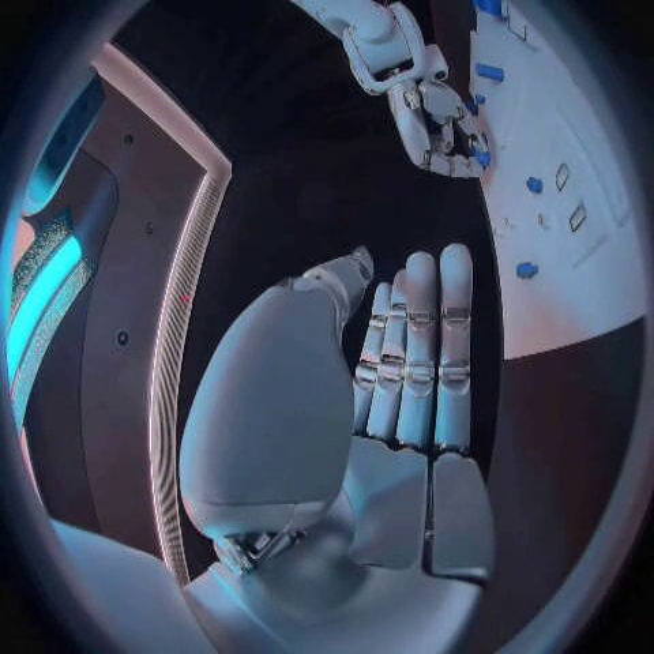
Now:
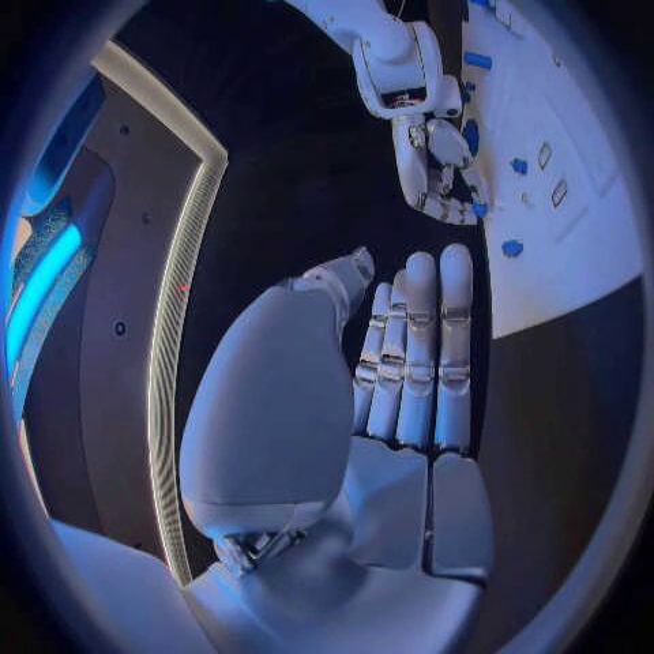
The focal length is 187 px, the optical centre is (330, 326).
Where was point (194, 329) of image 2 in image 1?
[197, 341]
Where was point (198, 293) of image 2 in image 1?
[201, 305]
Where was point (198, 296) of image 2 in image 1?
[201, 308]
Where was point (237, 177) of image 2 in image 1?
[241, 189]
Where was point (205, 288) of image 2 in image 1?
[208, 300]
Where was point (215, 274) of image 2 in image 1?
[219, 287]
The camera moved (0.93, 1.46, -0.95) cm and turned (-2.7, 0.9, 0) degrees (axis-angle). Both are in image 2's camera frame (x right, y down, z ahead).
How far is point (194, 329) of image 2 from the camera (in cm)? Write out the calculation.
In image 1: (197, 341)
Lens distortion: too large to triangulate
Estimated depth ≈ 95.4 cm
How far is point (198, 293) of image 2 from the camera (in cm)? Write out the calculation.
In image 1: (201, 305)
Lens distortion: too large to triangulate
Estimated depth ≈ 97.8 cm
